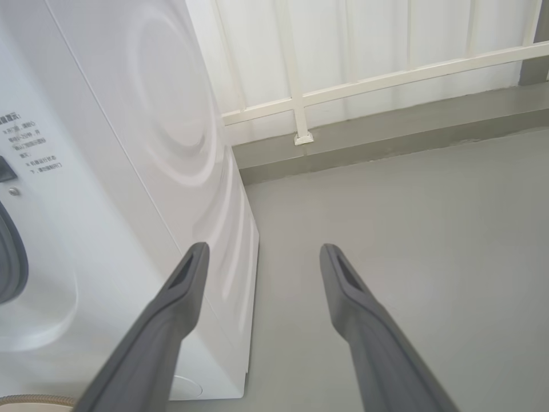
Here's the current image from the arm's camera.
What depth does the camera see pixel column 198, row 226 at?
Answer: Around 391 millimetres
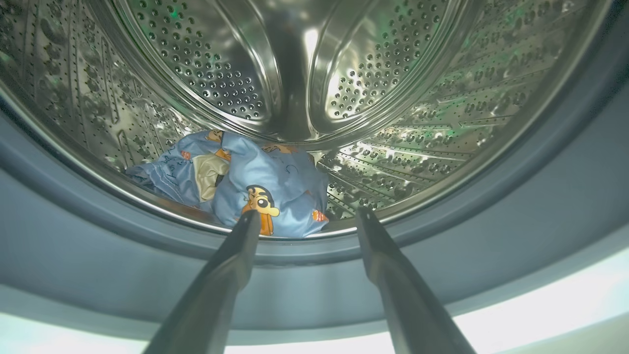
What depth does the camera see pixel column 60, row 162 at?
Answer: Around 141 millimetres
